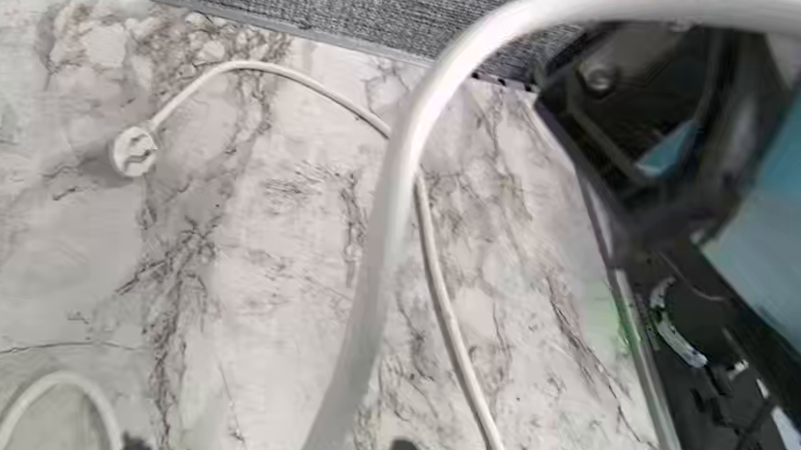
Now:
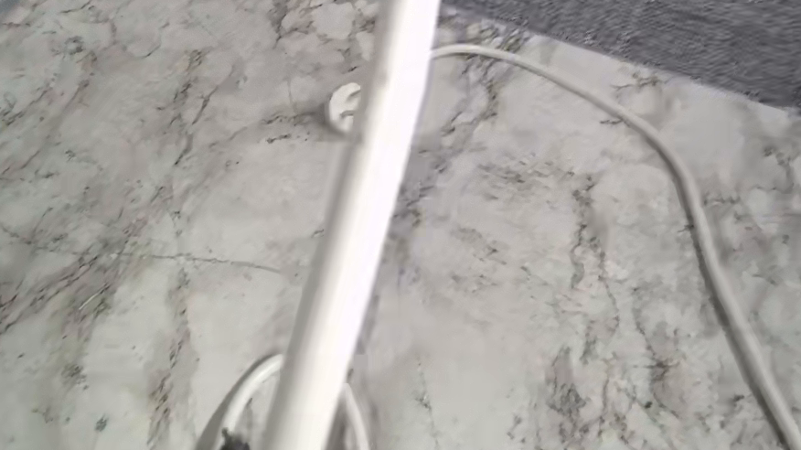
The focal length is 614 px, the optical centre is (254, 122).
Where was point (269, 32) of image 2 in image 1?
[38, 69]
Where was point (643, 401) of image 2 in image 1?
[408, 374]
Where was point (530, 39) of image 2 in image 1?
[292, 44]
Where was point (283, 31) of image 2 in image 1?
[54, 66]
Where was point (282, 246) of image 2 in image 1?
[85, 314]
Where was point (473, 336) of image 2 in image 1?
[271, 356]
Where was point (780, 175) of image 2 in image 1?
[488, 142]
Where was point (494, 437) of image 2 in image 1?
[297, 448]
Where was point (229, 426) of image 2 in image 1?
out of view
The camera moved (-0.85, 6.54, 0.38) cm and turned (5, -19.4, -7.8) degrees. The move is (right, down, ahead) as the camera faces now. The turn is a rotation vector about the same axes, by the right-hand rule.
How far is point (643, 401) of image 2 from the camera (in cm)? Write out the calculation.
Same point in image 1: (408, 374)
Lens distortion: small, but non-square pixels can throw off triangulation
Depth ≈ 32.5 cm
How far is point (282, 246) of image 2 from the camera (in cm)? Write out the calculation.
Same point in image 1: (85, 314)
Lens distortion: small, but non-square pixels can throw off triangulation
Depth ≈ 37.9 cm
